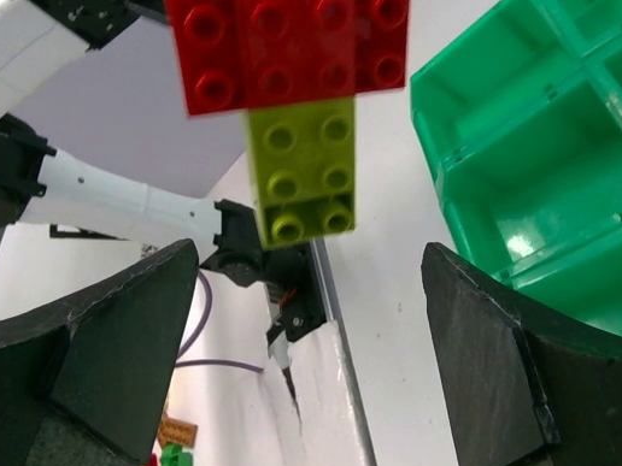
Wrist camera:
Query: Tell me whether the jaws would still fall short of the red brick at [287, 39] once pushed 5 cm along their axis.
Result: No
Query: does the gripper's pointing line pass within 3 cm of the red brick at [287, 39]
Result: No
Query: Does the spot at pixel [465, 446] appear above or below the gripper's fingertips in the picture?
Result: Below
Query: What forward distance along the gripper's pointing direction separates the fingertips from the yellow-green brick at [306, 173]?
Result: 0.014 m
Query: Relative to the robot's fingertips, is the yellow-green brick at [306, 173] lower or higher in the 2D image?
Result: Higher
